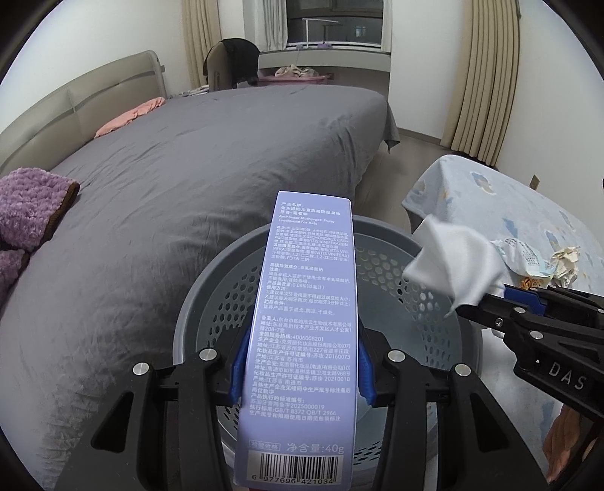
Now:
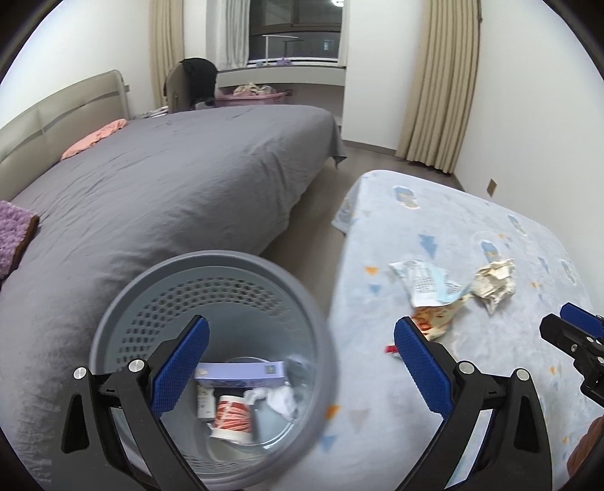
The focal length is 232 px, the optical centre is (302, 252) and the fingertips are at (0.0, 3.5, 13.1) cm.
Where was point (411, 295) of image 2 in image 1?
[514, 269]
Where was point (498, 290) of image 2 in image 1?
[569, 272]
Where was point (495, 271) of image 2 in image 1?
[568, 255]
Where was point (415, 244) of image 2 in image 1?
[502, 226]
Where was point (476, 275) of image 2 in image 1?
[552, 258]
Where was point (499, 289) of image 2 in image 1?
[570, 272]
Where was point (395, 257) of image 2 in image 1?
[491, 236]
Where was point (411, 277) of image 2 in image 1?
[514, 253]
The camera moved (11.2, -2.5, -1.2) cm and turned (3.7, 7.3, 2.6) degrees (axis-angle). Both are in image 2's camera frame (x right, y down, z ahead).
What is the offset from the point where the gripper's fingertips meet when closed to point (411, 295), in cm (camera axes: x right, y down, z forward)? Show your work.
Match in image 1: (514, 269)
Lens distortion: too large to triangulate
Depth by eye ~ 24.5 cm
Right of the camera ~ 12.5 cm
Down from the camera ~ 5.0 cm
Offset = (right, down, depth) - fingertips = (12.5, 5.0, 24.5) - (0.0, 3.5, 13.1) = (12.5, 1.5, 11.4) cm
Would the fingertips close on that exact spot? no
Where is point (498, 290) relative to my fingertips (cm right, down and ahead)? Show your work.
Match in image 1: (569, 272)
Lens distortion: too large to triangulate
Depth by eye ~ 21.6 cm
Right of the camera ~ 25.2 cm
Down from the camera ~ 4.8 cm
Offset = (right, down, depth) - fingertips = (25.2, 4.8, 21.6) - (0.0, 3.5, 13.1) = (25.2, 1.3, 8.5) cm
Would the fingertips close on that exact spot? no
